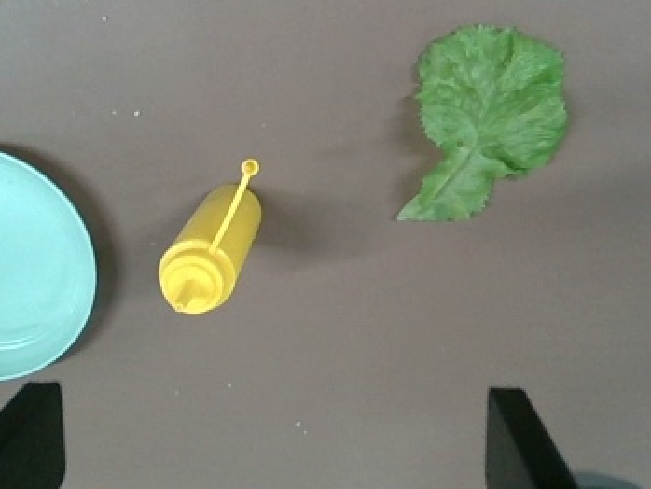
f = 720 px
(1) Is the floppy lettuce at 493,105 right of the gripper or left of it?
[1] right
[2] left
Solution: 1
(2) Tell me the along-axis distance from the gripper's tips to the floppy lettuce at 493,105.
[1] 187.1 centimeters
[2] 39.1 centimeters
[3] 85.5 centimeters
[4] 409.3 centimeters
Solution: 2
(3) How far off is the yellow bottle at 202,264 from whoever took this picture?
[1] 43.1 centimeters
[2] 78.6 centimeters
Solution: 1
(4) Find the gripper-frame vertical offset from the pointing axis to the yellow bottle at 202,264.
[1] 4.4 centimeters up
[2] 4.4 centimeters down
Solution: 2
